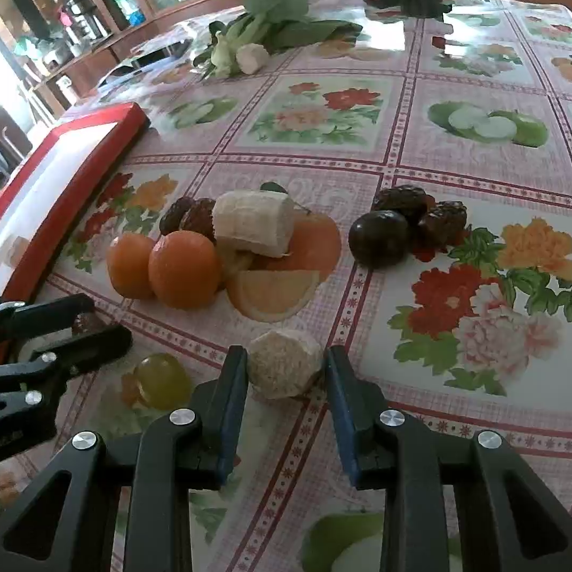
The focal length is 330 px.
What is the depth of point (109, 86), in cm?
43.0
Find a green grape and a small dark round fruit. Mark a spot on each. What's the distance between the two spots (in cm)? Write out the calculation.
Green grape: pixel (165, 381), depth ≈ 12.8 cm
Small dark round fruit: pixel (378, 239), depth ≈ 13.1 cm
Difference across the image ≈ 10.8 cm
Depth difference = 13.1 − 12.8 = 0.3 cm
Distance = √(difference across the image² + depth difference²) = √(10.8² + 0.3²) = 10.8 cm
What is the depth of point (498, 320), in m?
0.113
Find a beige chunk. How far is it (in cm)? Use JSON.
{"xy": [286, 359], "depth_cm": 11.0}
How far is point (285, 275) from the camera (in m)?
0.155
